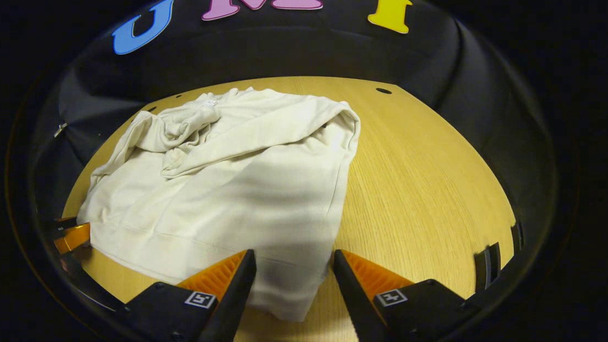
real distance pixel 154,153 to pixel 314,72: 59.0 centimetres
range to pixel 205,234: 13.9 centimetres
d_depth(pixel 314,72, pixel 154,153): 32.9 centimetres
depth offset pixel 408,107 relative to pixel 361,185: 21.3 centimetres
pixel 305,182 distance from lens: 19.4 centimetres
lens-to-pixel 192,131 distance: 22.0 centimetres
